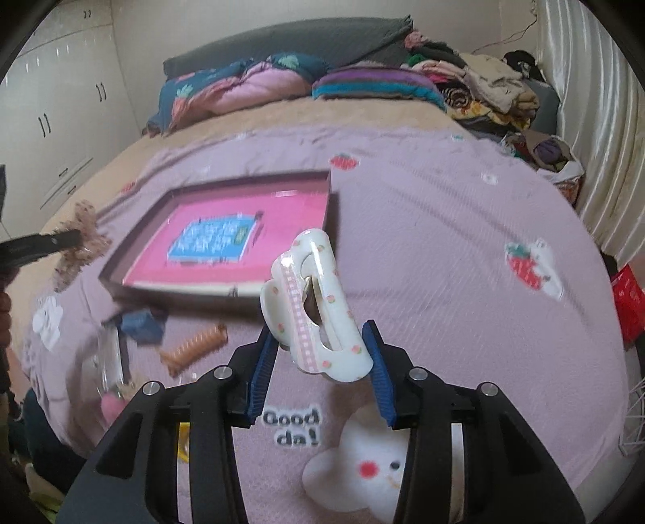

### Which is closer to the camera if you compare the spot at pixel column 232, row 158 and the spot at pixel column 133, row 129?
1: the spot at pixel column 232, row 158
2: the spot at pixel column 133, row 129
1

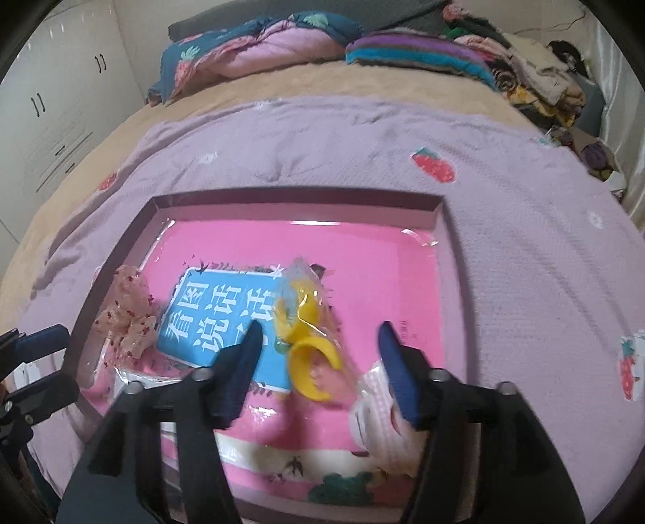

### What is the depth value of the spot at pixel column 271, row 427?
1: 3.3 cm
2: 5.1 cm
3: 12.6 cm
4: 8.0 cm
3

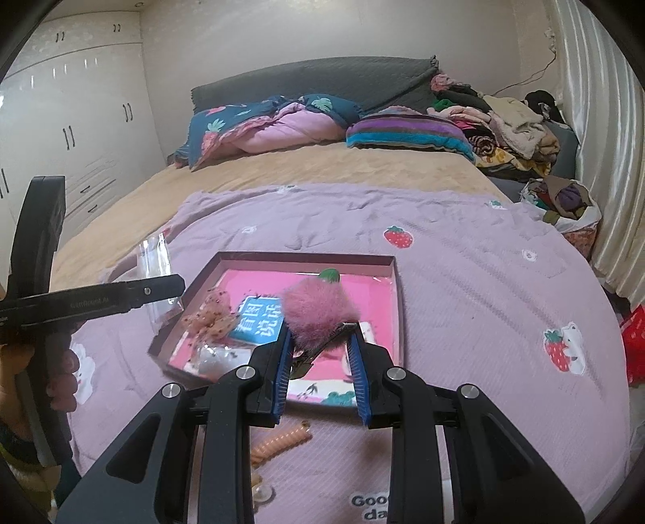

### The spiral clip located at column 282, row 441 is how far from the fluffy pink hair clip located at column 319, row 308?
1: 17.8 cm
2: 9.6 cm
1

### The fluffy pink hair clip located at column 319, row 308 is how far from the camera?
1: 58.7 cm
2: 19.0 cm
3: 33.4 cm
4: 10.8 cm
4

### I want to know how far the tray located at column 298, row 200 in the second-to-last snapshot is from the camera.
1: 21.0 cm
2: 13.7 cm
1

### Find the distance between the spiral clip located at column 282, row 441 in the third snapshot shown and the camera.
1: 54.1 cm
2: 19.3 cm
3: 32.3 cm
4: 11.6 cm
2

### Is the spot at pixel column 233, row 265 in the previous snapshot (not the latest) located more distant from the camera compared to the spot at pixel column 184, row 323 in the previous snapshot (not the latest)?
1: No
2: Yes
2

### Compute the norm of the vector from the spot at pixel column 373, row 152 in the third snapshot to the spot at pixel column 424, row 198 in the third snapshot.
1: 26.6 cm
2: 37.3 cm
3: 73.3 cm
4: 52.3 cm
4

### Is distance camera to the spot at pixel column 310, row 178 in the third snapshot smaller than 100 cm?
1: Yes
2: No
1

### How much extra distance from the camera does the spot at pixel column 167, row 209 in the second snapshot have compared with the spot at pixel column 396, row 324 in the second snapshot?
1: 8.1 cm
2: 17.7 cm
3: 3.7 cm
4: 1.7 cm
1

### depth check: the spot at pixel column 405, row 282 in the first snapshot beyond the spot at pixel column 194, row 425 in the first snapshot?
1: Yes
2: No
1

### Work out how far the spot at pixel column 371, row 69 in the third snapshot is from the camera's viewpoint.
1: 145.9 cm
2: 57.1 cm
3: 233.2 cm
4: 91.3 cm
1

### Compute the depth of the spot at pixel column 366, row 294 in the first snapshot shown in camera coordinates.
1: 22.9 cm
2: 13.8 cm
1

